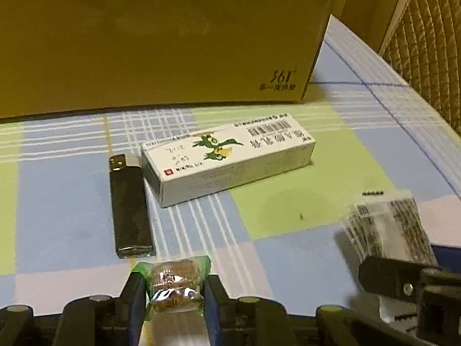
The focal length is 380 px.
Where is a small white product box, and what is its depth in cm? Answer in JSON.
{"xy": [185, 167], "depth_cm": 24.0}
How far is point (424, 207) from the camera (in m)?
0.273
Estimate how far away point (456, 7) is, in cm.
61.6
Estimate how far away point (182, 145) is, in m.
0.255
